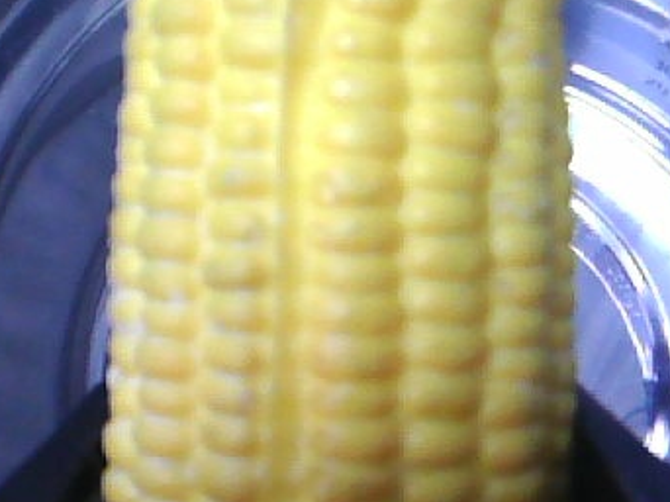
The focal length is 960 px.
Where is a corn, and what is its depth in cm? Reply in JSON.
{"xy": [339, 426], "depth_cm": 8.0}
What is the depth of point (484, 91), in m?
0.087
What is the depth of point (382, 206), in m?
0.083
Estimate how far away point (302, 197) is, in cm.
8.1
